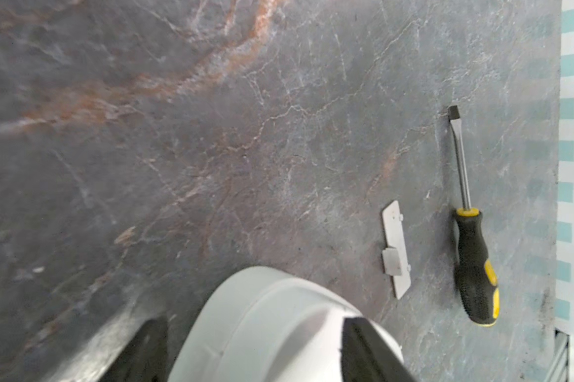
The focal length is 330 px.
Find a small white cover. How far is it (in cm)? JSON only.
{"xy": [398, 243], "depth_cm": 20.0}
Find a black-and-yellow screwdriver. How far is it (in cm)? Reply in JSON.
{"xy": [471, 257], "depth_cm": 24.3}
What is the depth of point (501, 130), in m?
0.310
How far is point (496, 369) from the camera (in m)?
0.327
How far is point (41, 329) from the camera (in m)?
0.091
